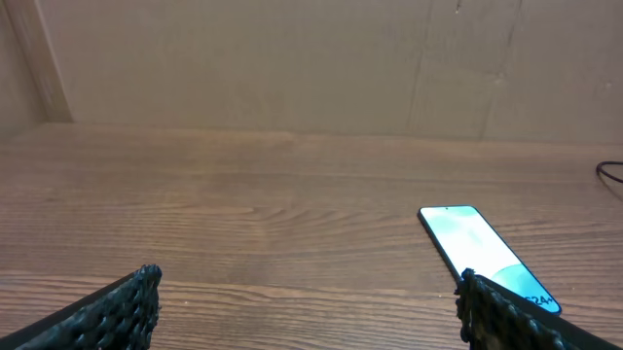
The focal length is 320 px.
How far does the arm still need to advance before the fingertips are even with the phone in m?

0.201 m

Say whether the arm needs to shift left or right to align with the phone.

right

